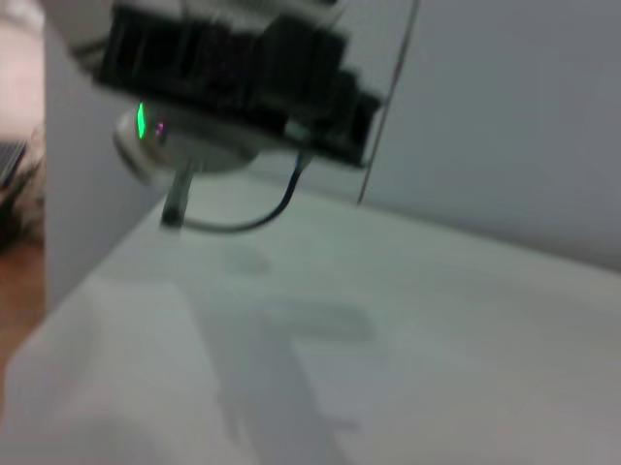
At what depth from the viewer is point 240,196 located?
71.3cm

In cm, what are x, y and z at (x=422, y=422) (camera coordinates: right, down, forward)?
(8.1, 14.5, 45.3)

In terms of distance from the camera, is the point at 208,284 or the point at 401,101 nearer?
the point at 208,284

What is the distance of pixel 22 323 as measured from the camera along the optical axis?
1.352m

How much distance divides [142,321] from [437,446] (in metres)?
0.247

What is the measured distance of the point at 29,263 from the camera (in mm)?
1559

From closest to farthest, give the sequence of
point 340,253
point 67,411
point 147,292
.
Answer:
point 67,411
point 147,292
point 340,253

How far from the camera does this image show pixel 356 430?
42.8 cm

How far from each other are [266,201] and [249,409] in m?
0.341

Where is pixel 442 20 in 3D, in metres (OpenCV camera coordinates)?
(0.144, -0.245, 0.678)

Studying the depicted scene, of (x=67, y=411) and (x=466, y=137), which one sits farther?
(x=466, y=137)

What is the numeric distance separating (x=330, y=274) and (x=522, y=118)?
0.327m

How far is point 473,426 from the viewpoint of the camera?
46.4cm

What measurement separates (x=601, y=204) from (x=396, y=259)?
307mm

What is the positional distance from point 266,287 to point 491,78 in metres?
0.380

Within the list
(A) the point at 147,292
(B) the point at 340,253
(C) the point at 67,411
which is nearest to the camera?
(C) the point at 67,411

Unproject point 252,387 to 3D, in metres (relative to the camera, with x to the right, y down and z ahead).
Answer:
(-0.048, 0.114, 0.439)

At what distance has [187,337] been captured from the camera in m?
0.468

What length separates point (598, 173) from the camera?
0.757 metres

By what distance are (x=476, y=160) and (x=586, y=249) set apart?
0.678ft

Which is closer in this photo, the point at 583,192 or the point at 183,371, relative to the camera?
the point at 183,371

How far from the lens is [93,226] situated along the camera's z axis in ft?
2.626

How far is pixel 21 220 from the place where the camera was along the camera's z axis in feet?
5.597
